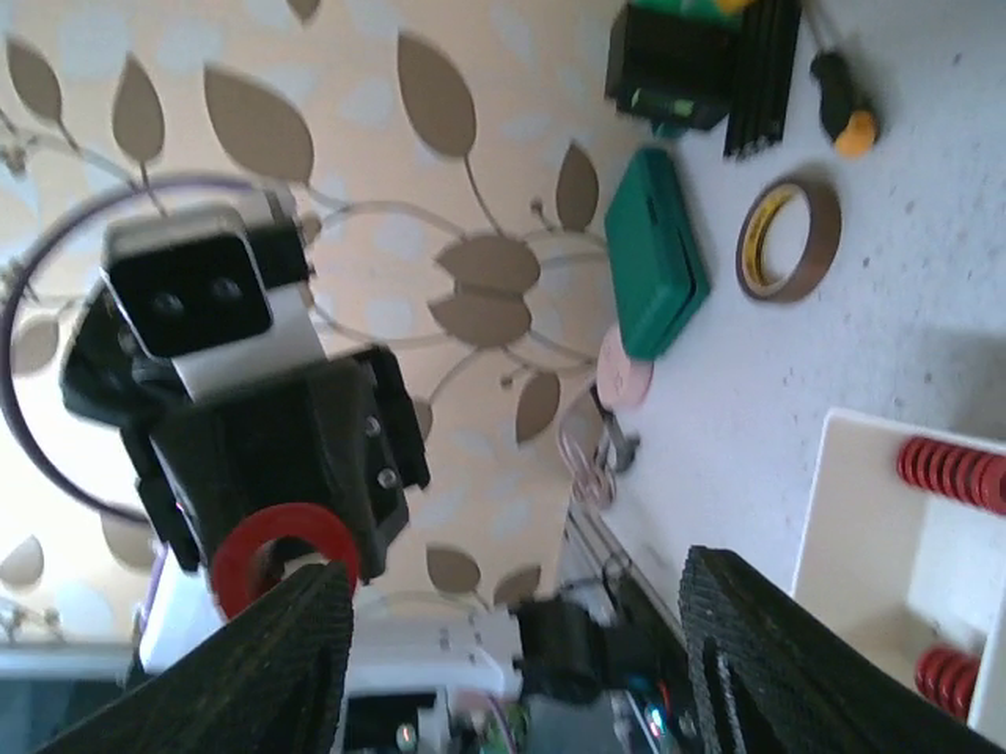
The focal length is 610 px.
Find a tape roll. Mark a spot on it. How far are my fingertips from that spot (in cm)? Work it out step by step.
Where the fingertips would meet: pixel (504, 585), depth ≈ 9.6 cm
Tape roll: pixel (788, 289), depth ≈ 45.3 cm
Forward = object depth - fingertip depth = 45.3 - 9.6 = 35.7 cm
Right of the fingertips ≈ 21.5 cm
Down from the fingertips ≈ -9.6 cm
Distance = sqrt(forward^2 + right^2 + down^2) = sqrt(35.7^2 + 21.5^2 + (-9.6)^2) = 42.8 cm
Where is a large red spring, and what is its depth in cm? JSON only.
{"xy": [945, 671], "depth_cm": 29.0}
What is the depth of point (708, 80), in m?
0.565
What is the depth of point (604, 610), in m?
0.726
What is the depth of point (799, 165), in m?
0.477
